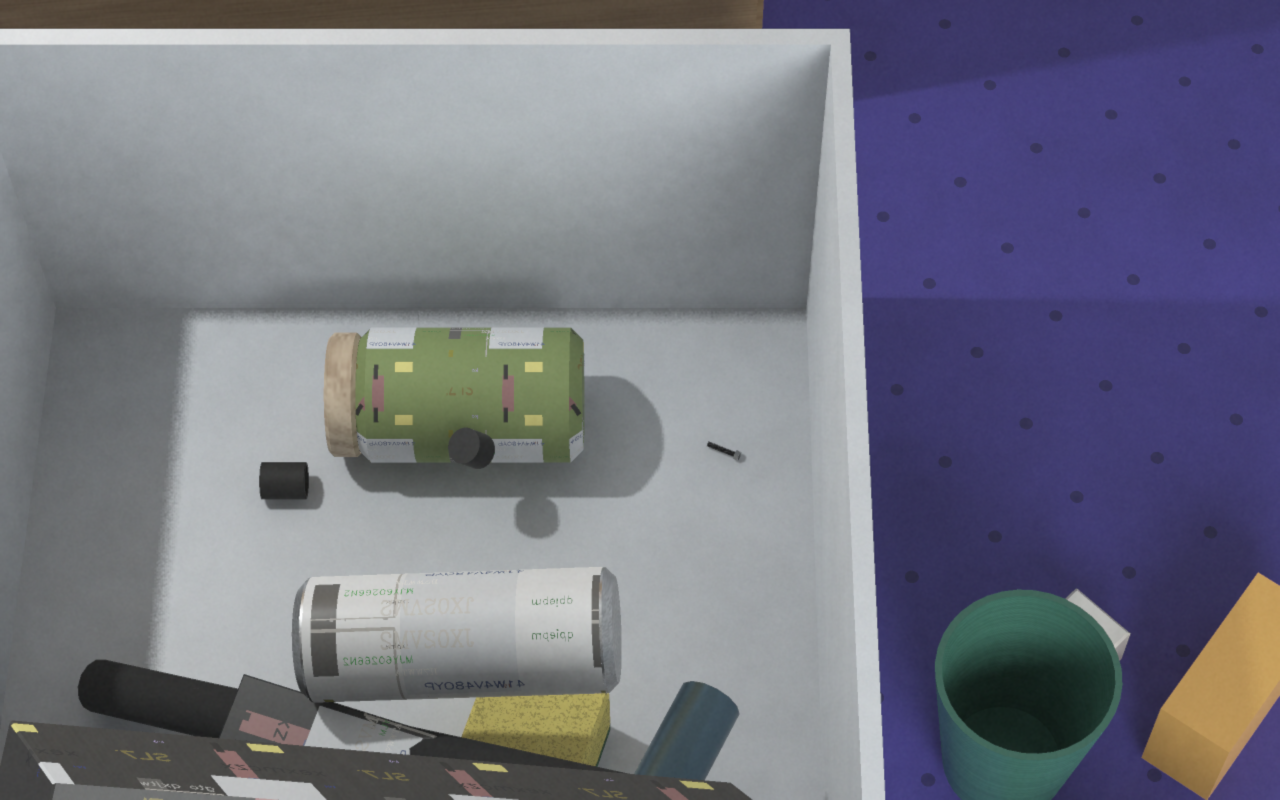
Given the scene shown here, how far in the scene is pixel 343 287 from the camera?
1367 millimetres

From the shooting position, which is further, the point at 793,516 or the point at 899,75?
the point at 899,75

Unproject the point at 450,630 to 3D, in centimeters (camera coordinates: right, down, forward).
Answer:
(-7.8, 9.5, 112.1)

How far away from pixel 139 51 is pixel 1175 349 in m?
0.537

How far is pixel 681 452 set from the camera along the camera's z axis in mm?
1340

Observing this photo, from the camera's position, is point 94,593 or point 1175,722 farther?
point 94,593

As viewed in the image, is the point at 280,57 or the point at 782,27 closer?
the point at 280,57

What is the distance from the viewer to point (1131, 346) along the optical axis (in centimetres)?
137.4

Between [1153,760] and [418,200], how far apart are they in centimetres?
43.5

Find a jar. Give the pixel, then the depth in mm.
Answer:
(454, 390), 1286 mm

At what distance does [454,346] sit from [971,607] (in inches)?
11.08

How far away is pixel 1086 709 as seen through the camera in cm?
121.6

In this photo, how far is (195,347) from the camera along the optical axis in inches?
54.01

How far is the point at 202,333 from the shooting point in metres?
1.376

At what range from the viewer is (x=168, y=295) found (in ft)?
4.507

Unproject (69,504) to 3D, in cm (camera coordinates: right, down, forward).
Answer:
(-27.9, 5.1, 132.6)

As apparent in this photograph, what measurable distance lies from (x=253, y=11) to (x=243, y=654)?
1.029ft

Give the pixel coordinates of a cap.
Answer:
[471,448]

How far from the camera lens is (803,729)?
126.5 centimetres
